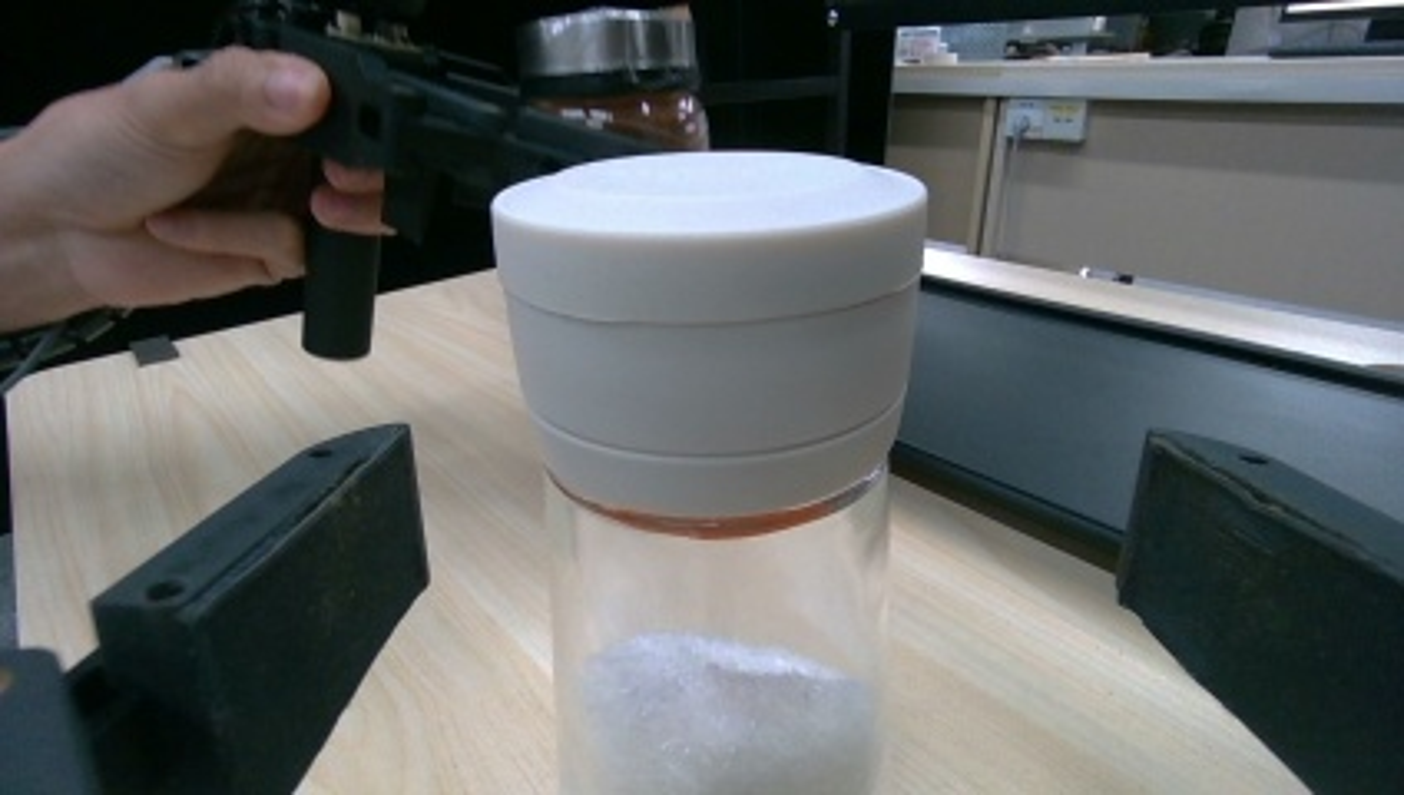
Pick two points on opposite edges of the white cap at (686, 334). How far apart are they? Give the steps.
Physical size ≈ 4.8 cm
Edge pixels: (511, 334), (912, 334)
Apparent size = 912 - 511 = 401 px
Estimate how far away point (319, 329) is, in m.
0.285
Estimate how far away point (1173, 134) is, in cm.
134.8
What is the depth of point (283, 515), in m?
0.068
